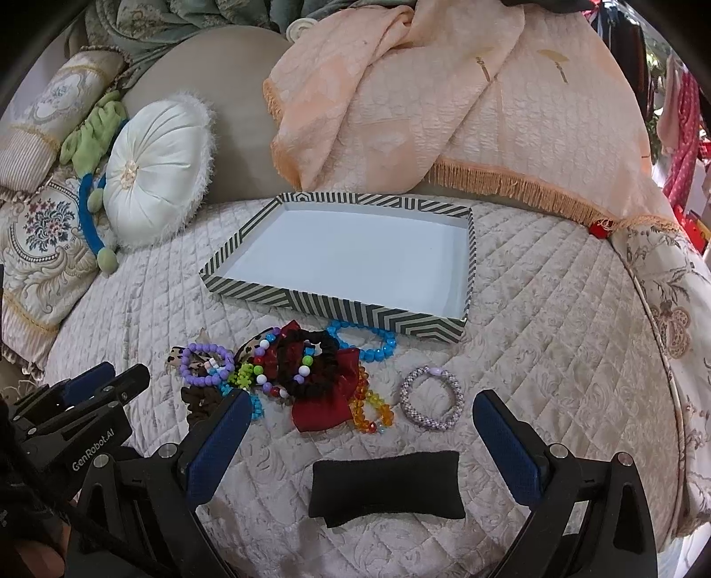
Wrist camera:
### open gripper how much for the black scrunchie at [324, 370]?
5.0 centimeters.

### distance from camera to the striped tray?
24.6 centimeters.

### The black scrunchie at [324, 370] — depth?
22.0 centimeters.

